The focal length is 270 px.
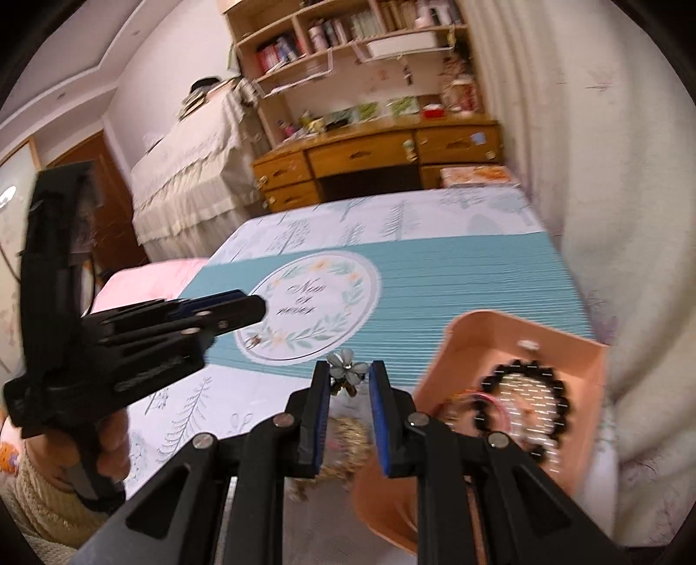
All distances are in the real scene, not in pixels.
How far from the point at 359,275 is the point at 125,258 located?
3.415 meters

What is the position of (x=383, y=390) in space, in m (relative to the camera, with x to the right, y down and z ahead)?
(0.013, 0.034, 0.094)

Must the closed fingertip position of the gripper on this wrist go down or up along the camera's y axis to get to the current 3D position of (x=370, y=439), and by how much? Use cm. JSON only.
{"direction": "down", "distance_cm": 7.4}

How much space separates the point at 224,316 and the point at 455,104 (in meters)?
1.366

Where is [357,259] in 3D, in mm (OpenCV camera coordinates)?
(12, -57, 375)

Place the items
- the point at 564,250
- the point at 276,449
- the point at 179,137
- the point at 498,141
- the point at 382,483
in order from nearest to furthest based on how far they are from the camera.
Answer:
the point at 276,449, the point at 382,483, the point at 564,250, the point at 498,141, the point at 179,137

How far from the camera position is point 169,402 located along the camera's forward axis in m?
0.272

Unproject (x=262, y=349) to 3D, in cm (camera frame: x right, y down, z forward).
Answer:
(-10.3, 5.8, 29.9)

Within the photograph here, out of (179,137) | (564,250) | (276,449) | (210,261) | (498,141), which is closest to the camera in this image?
(276,449)

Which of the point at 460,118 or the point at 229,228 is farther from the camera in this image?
the point at 229,228

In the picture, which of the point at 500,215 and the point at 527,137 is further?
the point at 527,137

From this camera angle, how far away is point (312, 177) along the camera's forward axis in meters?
1.161

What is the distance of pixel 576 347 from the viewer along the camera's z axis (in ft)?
0.480

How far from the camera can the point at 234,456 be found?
6.2 cm

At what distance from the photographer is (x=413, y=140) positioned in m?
0.900

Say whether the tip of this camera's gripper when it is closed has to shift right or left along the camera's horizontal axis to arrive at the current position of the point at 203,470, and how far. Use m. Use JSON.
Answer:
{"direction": "left", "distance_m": 0.038}

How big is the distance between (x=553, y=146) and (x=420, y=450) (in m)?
0.630

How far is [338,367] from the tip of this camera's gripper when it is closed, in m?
0.007

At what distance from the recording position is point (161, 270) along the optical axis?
1001 millimetres

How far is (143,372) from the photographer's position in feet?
0.264

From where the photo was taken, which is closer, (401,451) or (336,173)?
(401,451)

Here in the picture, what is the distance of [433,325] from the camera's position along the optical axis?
10.09 inches

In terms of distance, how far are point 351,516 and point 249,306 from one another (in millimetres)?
169

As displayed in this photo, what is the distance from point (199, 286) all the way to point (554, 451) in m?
0.583

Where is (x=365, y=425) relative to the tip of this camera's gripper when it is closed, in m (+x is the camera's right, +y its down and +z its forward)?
(0.012, 0.067, 0.072)

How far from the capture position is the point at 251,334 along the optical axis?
32.3cm

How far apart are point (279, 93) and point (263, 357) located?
4.845 feet
